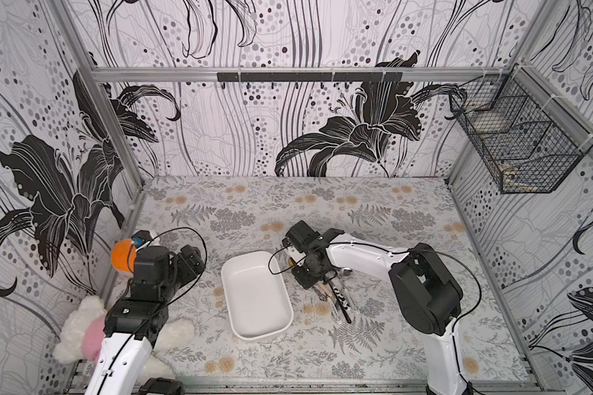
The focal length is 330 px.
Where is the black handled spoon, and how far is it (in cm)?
(347, 317), 90.0 cm
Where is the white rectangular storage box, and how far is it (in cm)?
(258, 296), 94.0 cm
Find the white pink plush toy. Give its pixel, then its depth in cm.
(85, 328), 78.5 cm
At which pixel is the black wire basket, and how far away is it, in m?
(518, 130), 0.911 m
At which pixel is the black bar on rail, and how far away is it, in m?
(222, 77), 0.923 m
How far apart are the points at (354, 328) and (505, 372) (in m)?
0.37
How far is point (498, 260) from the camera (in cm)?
102.5
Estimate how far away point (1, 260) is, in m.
0.66
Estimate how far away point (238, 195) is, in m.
1.20
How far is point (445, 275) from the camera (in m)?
0.56
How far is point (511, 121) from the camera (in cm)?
91.6
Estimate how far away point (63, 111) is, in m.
0.84
